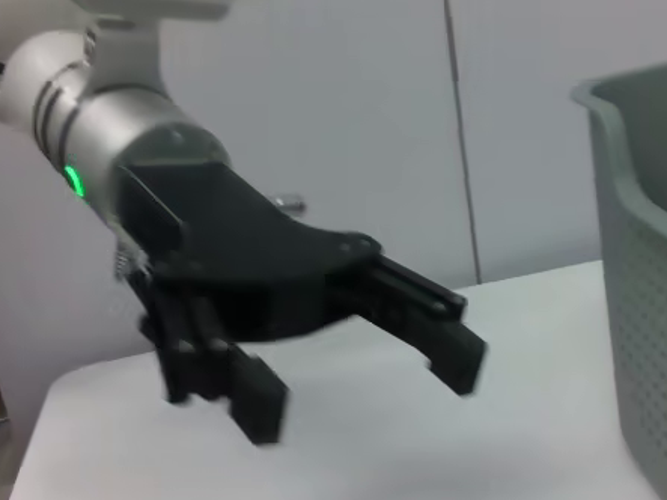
The range from the camera to the spot at (485, 410) is 55.5 centimeters.
Comparing the spot at (184, 64) with the spot at (158, 157), the object at greater depth is the spot at (184, 64).
The z-distance from the camera to the spot at (113, 98) is 40.7 centimeters.
The extra depth of the spot at (261, 41) over the spot at (648, 481) is 20.5 centimeters.
